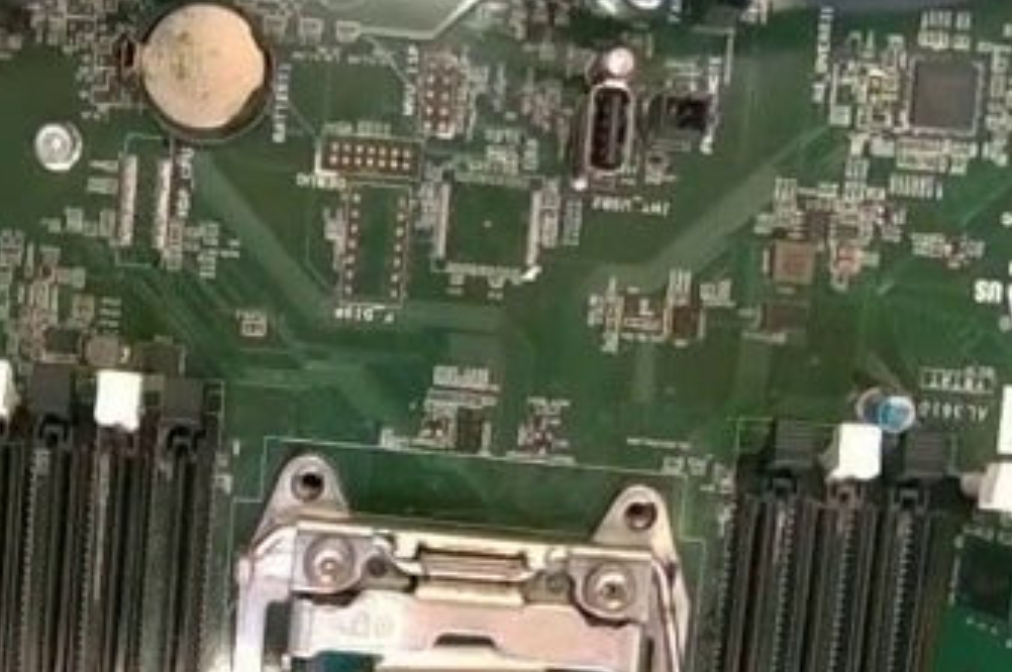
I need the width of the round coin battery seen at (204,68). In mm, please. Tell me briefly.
About 20mm, judging by the image.

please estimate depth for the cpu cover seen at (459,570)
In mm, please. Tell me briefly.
Close to 198mm.

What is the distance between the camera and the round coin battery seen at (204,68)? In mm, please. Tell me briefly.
I'd say 192mm.

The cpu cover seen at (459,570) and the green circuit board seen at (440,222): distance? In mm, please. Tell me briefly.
The distance is about 58mm.

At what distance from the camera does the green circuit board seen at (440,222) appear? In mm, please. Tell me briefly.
200mm, roughly.

